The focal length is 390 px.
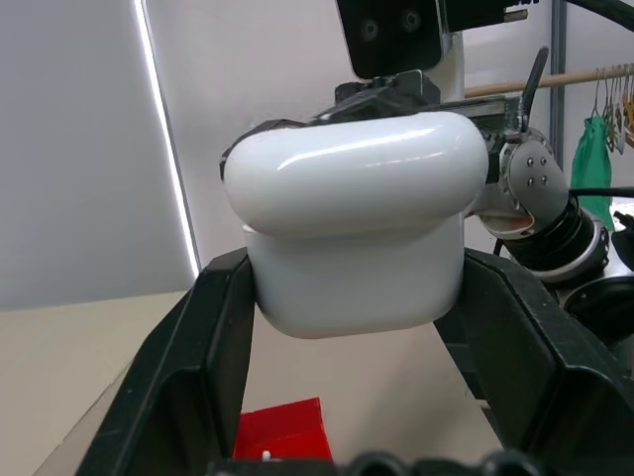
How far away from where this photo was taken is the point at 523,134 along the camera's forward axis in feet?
0.724

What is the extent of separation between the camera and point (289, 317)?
0.093 meters

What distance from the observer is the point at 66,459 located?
34.6 cm

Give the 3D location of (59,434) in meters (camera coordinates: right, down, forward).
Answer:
(-0.254, 0.193, 0.380)

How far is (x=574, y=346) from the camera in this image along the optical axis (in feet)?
0.198

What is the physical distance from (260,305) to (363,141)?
1.91 inches

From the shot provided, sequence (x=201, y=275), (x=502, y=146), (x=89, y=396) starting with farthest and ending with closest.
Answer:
(x=89, y=396), (x=502, y=146), (x=201, y=275)

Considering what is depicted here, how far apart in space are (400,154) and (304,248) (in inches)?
1.16

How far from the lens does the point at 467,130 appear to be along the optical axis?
0.242 feet

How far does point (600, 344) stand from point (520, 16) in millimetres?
168

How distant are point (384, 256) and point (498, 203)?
0.184 metres

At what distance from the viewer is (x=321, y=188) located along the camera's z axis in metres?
0.072

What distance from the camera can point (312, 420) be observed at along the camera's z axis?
1.062 ft

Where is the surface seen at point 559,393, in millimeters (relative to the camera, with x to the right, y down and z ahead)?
(38, 24, 60)

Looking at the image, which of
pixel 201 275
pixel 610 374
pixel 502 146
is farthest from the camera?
pixel 502 146

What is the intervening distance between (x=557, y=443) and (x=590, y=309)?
0.257 metres

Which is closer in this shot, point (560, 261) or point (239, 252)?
point (239, 252)

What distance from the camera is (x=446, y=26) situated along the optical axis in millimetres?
154

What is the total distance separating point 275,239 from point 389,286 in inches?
1.09

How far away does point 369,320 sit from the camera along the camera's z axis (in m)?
0.092

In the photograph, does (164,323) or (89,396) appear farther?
(89,396)

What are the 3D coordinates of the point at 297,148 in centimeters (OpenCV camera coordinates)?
(-0.4, -1.7, 7.3)

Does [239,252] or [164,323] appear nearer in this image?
[164,323]
